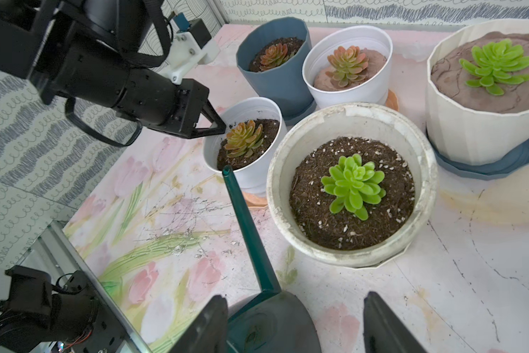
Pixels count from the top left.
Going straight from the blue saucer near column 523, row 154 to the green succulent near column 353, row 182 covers 9.9 in.
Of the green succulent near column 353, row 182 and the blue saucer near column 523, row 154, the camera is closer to the green succulent.
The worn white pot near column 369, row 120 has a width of 6.4 in.
